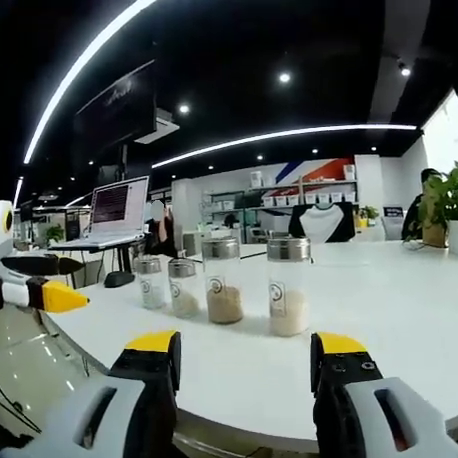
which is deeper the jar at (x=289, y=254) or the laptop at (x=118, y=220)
laptop

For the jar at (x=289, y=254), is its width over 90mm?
no

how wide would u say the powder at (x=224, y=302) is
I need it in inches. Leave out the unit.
1.8

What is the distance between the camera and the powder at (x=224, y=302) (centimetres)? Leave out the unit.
28.7

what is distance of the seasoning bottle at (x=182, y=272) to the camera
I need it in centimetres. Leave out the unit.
31.4

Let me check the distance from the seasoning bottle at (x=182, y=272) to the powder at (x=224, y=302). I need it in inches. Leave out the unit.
3.2

